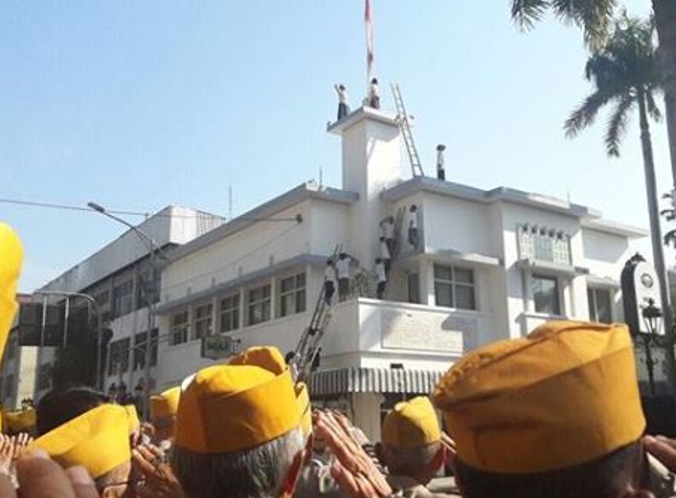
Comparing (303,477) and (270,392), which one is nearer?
(270,392)

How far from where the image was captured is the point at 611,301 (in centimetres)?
2503

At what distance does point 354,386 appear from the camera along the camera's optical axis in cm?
1733

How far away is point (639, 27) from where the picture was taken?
23839 mm

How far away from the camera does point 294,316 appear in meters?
19.9

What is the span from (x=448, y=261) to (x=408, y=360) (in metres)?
3.06

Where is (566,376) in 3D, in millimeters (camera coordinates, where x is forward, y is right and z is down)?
(1326, 401, 224)

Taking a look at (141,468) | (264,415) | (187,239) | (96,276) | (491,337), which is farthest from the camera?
(96,276)

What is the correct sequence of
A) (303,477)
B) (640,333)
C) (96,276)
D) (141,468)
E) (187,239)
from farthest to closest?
(96,276) → (187,239) → (640,333) → (303,477) → (141,468)

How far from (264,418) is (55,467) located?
3.58 feet

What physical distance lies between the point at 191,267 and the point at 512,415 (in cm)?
2480

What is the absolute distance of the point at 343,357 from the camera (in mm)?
18335

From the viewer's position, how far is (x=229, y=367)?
7.72 feet

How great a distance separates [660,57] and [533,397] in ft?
43.7

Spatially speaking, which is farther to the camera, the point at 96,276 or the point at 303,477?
the point at 96,276

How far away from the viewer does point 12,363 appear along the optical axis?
44.9 metres

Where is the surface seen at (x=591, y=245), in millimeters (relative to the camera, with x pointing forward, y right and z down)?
(24893, 8403, -118)

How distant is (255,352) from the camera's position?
10.5ft

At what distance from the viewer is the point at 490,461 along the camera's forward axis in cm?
134

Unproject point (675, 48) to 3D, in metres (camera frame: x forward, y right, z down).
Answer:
(12.74, 5.78, -3.44)

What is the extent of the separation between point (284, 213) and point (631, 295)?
38.7 feet

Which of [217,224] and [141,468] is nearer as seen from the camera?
[141,468]

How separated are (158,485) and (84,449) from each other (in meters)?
0.79
